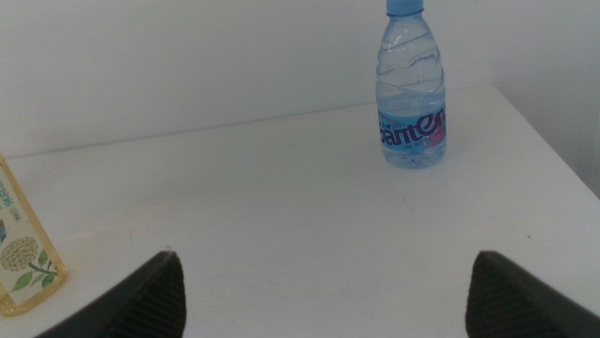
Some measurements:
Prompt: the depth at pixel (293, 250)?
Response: Maybe 15.4 inches.

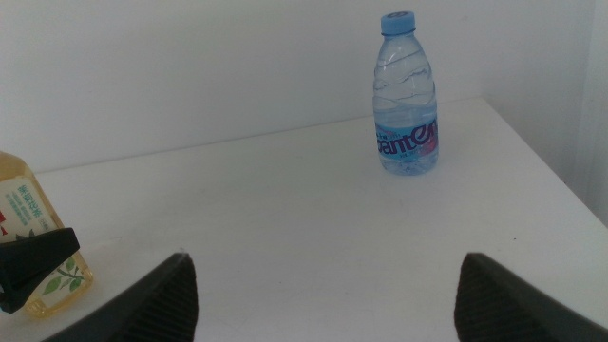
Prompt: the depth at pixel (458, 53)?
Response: Maybe 22.8 inches.

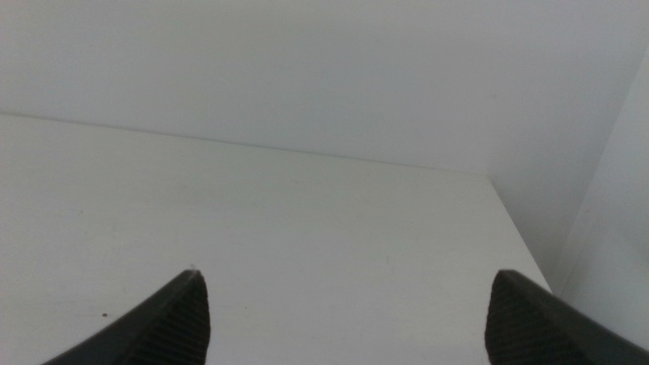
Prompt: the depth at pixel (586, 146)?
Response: Maybe 24.2 inches.

